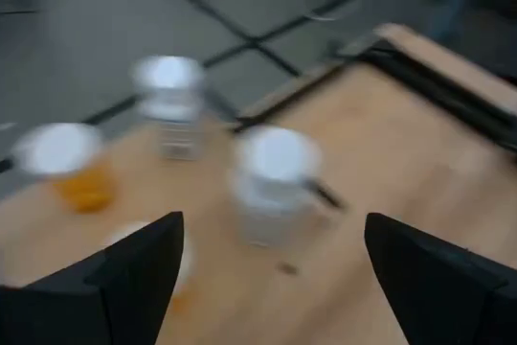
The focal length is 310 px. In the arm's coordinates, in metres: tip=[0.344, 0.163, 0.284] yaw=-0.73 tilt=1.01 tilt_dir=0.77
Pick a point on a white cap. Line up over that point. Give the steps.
White cap: pixel (59, 148)
Going straight down, the gripper lands at: (246, 322)
Error right in the picture ≈ -0.134 m
Error up in the picture ≈ 0.092 m
Picture right, in the arm's axes = (cos(yaw), sin(yaw)) = (cos(-0.73), sin(-0.73)) = (0.745, -0.667)
Picture up, in the arm's axes = (-sin(yaw), cos(yaw)) = (0.667, 0.745)
Move = error right × picture right + error up × picture up = -0.134 × (0.745, -0.667) + 0.092 × (0.667, 0.745) = (-0.038, 0.158) m
New position = tip + move = (0.344, 0.163) + (-0.038, 0.158) = (0.306, 0.321) m
Distance to move = √((-0.038)² + 0.158²) = 0.163 m
Lined up before moving (within 0.02 m)? 0.163 ≥ 0.02, so no
